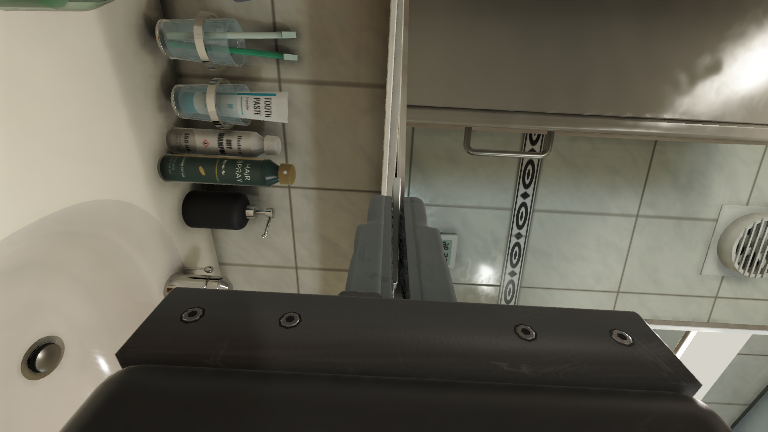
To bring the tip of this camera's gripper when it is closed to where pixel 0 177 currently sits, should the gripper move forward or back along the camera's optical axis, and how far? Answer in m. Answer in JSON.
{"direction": "forward", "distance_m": 0.152}

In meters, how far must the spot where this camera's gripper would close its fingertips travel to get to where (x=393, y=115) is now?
0.341

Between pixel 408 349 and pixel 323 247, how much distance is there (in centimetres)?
67.5

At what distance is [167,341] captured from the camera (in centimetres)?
6.3

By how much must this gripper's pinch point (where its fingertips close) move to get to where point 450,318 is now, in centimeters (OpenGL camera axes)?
(0.9, -2.4, 9.1)

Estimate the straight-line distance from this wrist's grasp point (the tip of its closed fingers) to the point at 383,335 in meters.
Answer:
0.100

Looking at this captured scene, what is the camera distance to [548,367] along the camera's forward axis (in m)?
0.063

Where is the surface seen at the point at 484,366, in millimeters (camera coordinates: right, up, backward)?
(19, -29, -62)

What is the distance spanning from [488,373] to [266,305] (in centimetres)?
4.8

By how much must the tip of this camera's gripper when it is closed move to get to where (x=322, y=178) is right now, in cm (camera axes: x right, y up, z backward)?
(-12.8, 7.4, -48.5)

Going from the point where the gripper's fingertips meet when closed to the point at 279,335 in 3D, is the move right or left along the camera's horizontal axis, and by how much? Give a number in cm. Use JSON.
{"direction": "left", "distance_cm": 2.7}

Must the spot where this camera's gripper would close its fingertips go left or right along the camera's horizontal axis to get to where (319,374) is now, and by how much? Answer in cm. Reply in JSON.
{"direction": "left", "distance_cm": 1.8}

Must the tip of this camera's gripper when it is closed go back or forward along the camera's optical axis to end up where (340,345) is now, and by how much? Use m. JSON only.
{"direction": "back", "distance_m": 0.099}

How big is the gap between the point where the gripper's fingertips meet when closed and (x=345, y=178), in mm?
497

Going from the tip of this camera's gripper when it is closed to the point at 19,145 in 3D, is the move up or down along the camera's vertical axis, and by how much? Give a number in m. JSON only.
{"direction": "up", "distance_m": 0.070}

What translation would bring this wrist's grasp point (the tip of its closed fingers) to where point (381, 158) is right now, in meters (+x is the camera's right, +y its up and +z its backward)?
(-0.011, 0.110, -0.464)

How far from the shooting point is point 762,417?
0.909m

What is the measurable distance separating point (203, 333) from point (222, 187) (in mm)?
670

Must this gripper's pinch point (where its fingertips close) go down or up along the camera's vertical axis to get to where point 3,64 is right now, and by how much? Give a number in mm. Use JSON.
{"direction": "up", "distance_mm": 145}

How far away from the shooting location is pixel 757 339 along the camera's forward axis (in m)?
0.820
